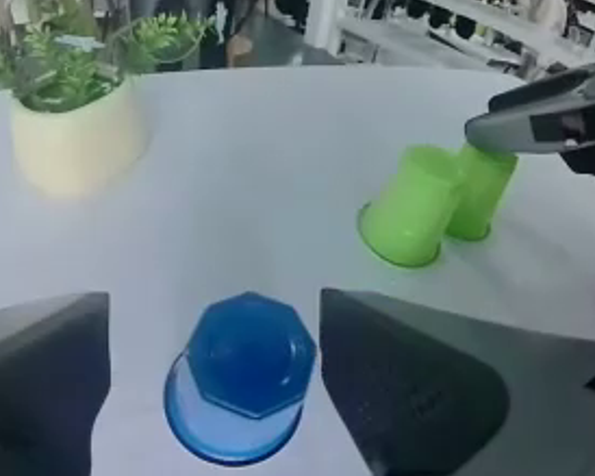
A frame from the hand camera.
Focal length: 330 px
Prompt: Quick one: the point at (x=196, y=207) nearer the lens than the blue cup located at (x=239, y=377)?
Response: no

